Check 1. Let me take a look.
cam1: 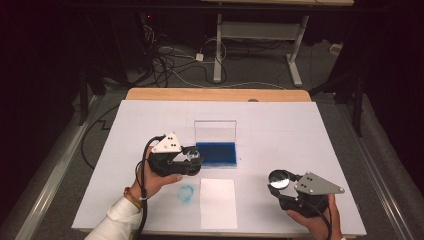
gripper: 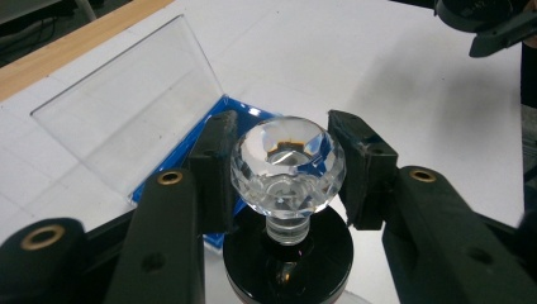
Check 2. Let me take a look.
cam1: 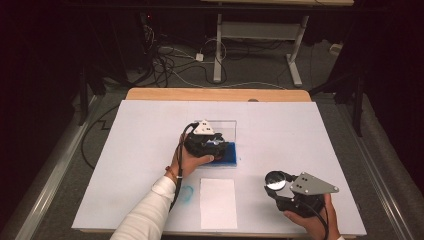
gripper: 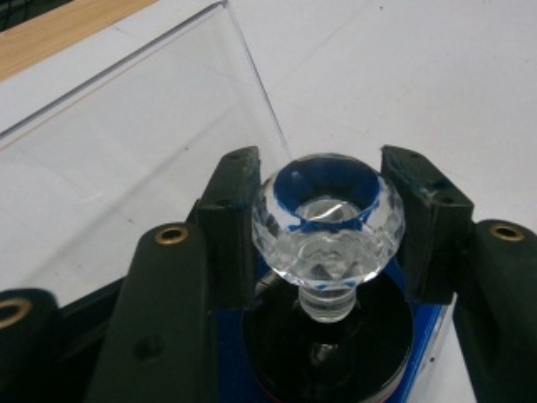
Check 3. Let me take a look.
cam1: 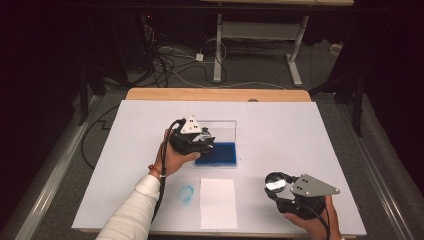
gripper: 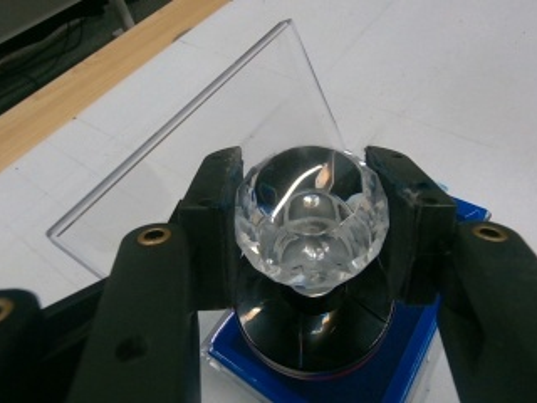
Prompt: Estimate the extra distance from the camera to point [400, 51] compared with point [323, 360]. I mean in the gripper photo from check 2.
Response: About 17.3 cm

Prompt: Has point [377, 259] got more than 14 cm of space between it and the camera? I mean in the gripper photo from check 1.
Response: Yes

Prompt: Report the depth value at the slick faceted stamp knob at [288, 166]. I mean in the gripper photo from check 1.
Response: About 8.5 cm

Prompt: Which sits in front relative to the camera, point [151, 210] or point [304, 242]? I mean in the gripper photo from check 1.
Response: Point [151, 210]

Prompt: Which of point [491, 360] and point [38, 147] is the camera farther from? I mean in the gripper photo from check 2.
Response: Point [38, 147]

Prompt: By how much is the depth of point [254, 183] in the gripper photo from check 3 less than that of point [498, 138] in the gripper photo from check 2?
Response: 12.1 cm

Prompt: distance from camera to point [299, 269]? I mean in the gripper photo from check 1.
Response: About 9.9 cm

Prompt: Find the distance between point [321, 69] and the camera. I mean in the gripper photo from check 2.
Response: About 25.8 cm

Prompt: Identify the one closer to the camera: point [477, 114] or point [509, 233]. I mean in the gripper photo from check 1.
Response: Point [509, 233]

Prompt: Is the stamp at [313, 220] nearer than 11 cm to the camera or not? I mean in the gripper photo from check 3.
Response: Yes

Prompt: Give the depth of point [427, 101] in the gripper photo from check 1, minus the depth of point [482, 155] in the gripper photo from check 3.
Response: 8.2 cm

